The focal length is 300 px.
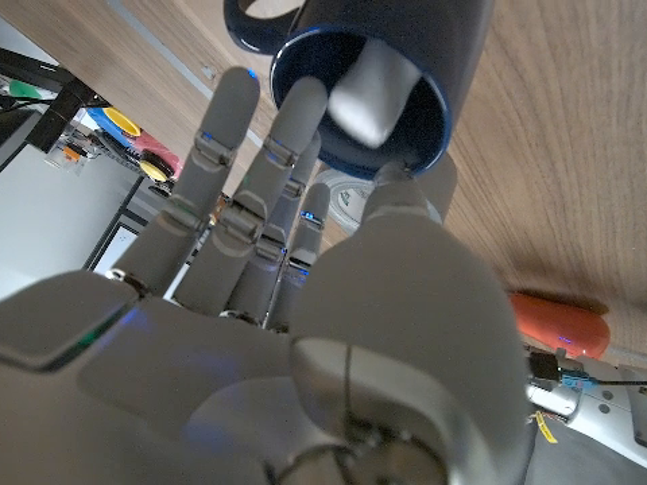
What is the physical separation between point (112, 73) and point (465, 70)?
46.7 centimetres

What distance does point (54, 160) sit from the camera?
5.177 feet

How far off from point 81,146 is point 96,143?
0.767 meters

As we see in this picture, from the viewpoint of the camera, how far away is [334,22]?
3.97 inches

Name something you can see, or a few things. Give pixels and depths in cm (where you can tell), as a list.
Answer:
- white bandage roll [374, 89]
- cup [434, 39]: 10.7 cm

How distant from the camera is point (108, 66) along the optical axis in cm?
37.9

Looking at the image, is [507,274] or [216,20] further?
[507,274]

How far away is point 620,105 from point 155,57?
1.319 feet

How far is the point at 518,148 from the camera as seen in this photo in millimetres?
250

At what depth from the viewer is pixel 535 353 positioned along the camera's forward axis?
339 millimetres

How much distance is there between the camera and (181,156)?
1.825 ft

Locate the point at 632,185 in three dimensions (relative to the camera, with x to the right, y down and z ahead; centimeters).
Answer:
(22.0, -3.8, 24.1)

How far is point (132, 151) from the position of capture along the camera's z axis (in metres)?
0.838

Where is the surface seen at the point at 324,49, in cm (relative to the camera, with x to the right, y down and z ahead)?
(-0.1, -8.1, 13.8)

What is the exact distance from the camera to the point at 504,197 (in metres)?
0.302

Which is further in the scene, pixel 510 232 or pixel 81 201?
pixel 81 201

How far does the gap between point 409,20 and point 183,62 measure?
29.6 centimetres

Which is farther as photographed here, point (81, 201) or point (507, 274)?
point (81, 201)
